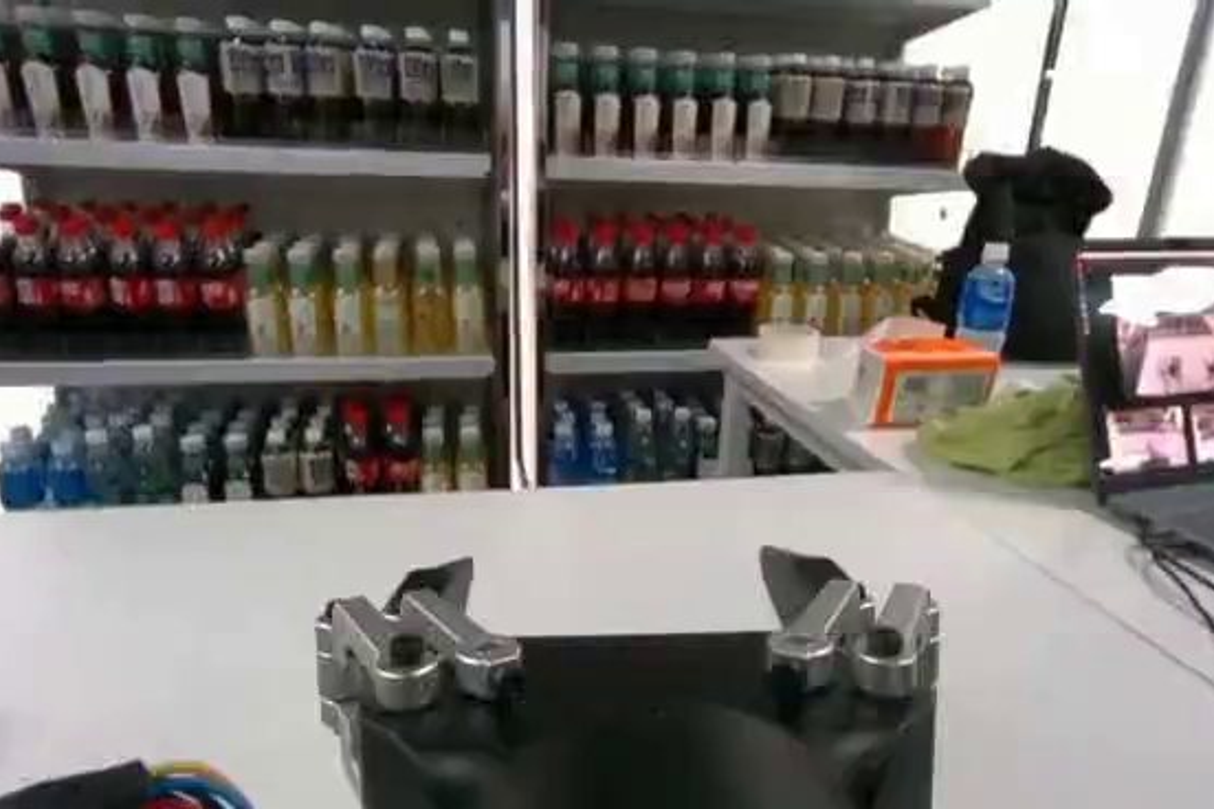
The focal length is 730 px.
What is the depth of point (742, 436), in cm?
130.1
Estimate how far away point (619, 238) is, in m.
1.40
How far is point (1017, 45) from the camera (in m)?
1.89
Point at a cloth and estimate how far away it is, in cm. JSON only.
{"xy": [1019, 438], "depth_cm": 73.0}
